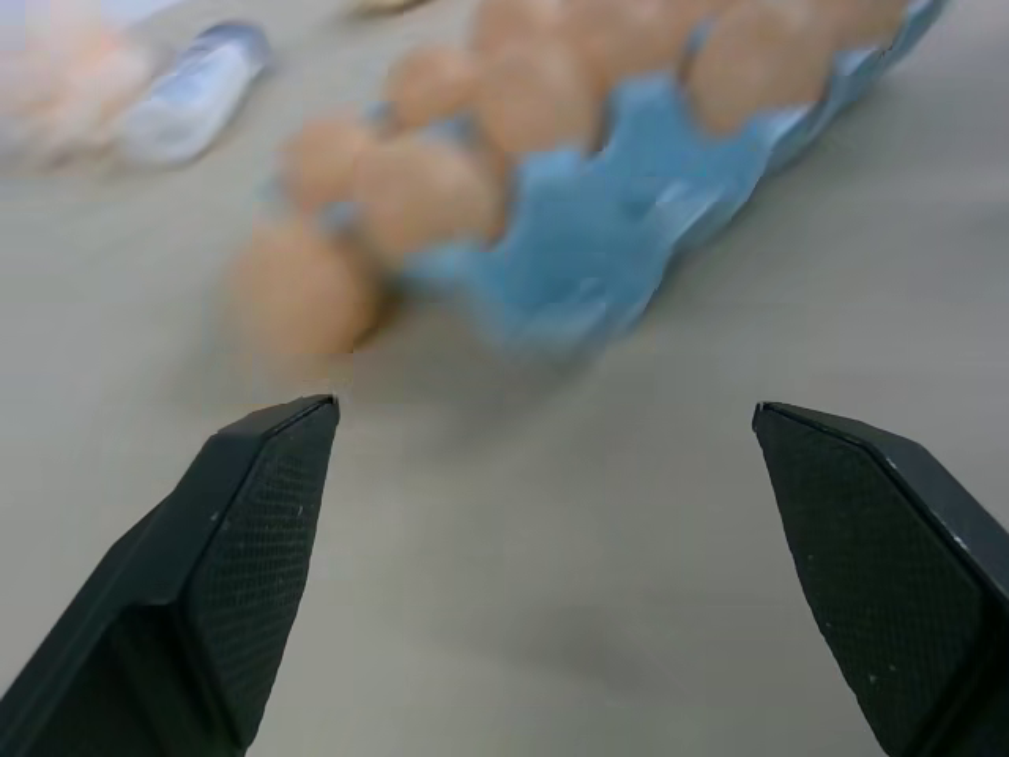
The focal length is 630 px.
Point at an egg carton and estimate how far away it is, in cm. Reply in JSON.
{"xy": [601, 224], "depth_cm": 16.1}
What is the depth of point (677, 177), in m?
0.173
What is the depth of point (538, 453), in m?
0.152
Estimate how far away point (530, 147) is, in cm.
17.3
